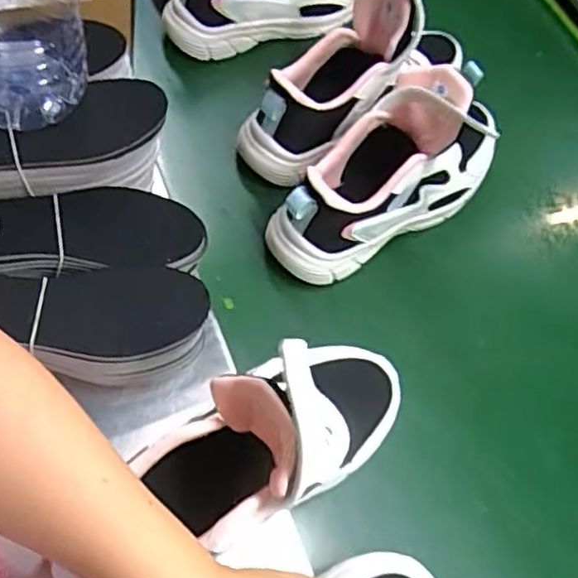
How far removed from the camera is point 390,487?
1.727 feet

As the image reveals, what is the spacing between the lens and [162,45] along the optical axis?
684 millimetres

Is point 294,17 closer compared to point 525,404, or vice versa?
point 525,404

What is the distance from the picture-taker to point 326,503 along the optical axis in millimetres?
523

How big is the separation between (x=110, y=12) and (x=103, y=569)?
446 millimetres

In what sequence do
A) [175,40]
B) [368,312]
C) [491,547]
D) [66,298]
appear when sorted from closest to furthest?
1. [66,298]
2. [491,547]
3. [368,312]
4. [175,40]

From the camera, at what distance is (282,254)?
56.5cm

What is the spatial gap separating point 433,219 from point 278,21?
28.0cm

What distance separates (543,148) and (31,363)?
654mm

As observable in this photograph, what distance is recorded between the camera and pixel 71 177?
1.569ft

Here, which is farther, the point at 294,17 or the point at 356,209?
the point at 294,17

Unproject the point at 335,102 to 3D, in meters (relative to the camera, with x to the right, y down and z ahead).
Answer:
(0.039, -0.168, 0.578)

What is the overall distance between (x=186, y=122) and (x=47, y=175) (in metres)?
0.25

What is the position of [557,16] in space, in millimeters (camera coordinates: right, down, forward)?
(324, -336, 827)

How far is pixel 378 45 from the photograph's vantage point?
0.61 meters

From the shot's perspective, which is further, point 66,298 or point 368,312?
point 368,312

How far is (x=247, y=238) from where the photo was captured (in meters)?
0.61

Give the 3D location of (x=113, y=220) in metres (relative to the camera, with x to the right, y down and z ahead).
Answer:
(-0.143, -0.055, 0.494)

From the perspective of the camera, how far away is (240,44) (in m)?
0.69

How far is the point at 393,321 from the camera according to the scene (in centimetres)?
58.5

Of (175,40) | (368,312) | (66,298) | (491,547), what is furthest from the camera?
(175,40)

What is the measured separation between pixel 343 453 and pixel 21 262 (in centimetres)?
27.0

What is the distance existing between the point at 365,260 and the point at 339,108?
14.0 cm
